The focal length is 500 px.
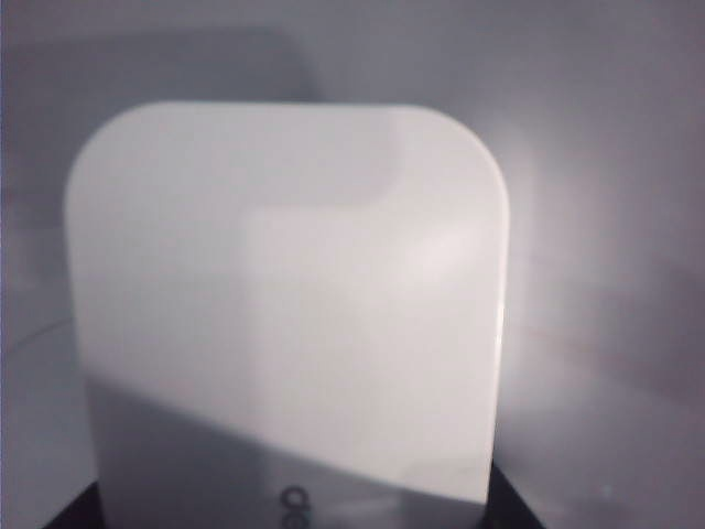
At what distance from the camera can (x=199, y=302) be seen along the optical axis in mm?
70

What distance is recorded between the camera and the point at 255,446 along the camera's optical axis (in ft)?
0.245

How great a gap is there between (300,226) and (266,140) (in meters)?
0.012

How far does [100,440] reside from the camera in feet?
0.239

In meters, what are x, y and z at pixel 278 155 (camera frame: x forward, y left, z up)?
(0.068, 0.011, 0.014)

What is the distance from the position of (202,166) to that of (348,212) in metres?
0.021

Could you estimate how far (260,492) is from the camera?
0.076 m

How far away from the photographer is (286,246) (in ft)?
0.228

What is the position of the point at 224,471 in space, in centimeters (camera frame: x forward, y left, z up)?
(7.5, 2.0, -3.1)

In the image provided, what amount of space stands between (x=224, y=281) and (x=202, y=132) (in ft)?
0.066

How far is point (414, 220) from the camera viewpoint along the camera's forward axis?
7.0 centimetres

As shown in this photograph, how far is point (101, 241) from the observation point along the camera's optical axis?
0.068m

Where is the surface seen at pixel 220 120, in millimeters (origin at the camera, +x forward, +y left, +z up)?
(66, 18, 19)

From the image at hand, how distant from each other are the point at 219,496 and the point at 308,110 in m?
0.058

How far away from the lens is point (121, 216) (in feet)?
0.222

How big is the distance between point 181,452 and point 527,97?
4.75 inches

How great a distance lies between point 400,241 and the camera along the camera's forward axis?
0.070 m

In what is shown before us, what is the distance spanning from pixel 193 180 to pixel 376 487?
5.3cm
